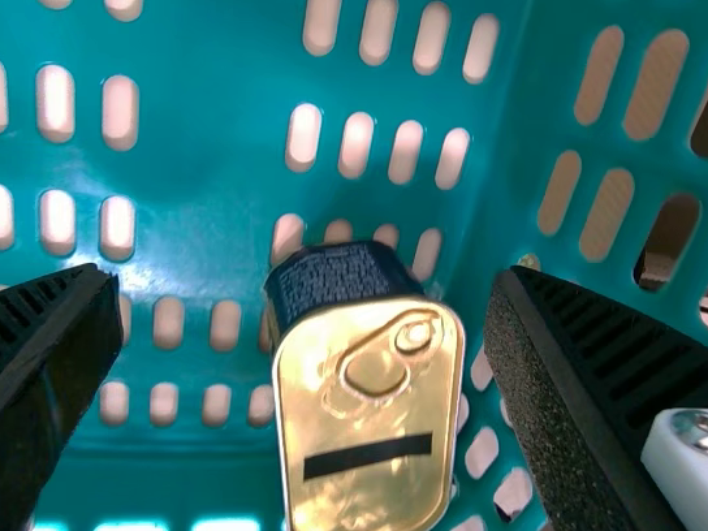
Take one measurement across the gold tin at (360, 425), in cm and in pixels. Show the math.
Physical size ≈ 5.7 cm
Edge pixels: (279, 433), (455, 417)
Size in pixels = sqrt((455 - 279)^2 + (433 - 417)^2) = 177 px
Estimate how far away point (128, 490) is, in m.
0.192
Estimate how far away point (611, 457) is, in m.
0.066
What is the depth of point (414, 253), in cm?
19.2
